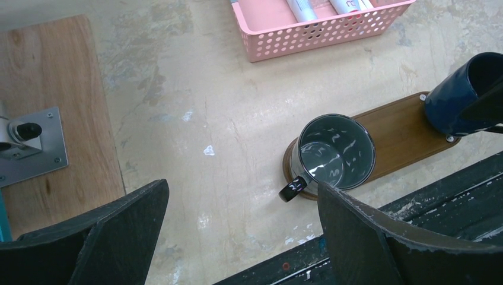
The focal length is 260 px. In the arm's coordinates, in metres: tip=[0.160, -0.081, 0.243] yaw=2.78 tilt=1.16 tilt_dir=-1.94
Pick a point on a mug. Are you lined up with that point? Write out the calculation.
Mug: at (463, 103)
Going straight down, the gripper lands at: (244, 212)
Offset right in the picture ≈ 0.273 m
Offset up in the picture ≈ 0.126 m
Picture right, in the arm's axes = (cos(yaw), sin(yaw)) = (cos(2.78), sin(2.78)) = (-0.935, 0.354)
Picture up, in the arm's axes = (-sin(yaw), cos(yaw)) = (-0.354, -0.935)
Move = offset right * picture right + offset up * picture up = 0.273 * (-0.935, 0.354) + 0.126 * (-0.354, -0.935) = (-0.300, -0.021) m
New position = tip + move = (0.160, -0.081) + (-0.300, -0.021) = (-0.140, -0.102) m
Length of the move = sqrt((-0.300)^2 + (-0.021)^2) = 0.301 m
Lined up (within 0.02 m)? 0.301 >= 0.02, so no
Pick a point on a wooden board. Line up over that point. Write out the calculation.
Wooden board: at (49, 70)
Going straight down, the gripper lands at: (244, 212)
Offset right in the picture ≈ -0.323 m
Offset up in the picture ≈ 0.219 m
Picture right, in the arm's axes = (cos(yaw), sin(yaw)) = (cos(2.78), sin(2.78)) = (-0.935, 0.354)
Picture up, in the arm's axes = (-sin(yaw), cos(yaw)) = (-0.354, -0.935)
Move = offset right * picture right + offset up * picture up = -0.323 * (-0.935, 0.354) + 0.219 * (-0.354, -0.935) = (0.224, -0.319) m
New position = tip + move = (0.160, -0.081) + (0.224, -0.319) = (0.384, -0.400) m
Length of the move = sqrt(0.224^2 + (-0.319)^2) = 0.390 m
Already lined up (within 0.02 m)? 0.390 >= 0.02, so no
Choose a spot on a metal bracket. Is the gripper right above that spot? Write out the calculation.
Metal bracket: at (47, 160)
Going straight down, the gripper lands at: (244, 212)
Offset right in the picture ≈ -0.287 m
Offset up in the picture ≈ 0.068 m
Picture right, in the arm's axes = (cos(yaw), sin(yaw)) = (cos(2.78), sin(2.78)) = (-0.935, 0.354)
Picture up, in the arm's axes = (-sin(yaw), cos(yaw)) = (-0.354, -0.935)
Move = offset right * picture right + offset up * picture up = -0.287 * (-0.935, 0.354) + 0.068 * (-0.354, -0.935) = (0.244, -0.165) m
New position = tip + move = (0.160, -0.081) + (0.244, -0.165) = (0.404, -0.246) m
Length of the move = sqrt(0.244^2 + (-0.165)^2) = 0.295 m
Lined up (within 0.02 m)? 0.295 >= 0.02, so no
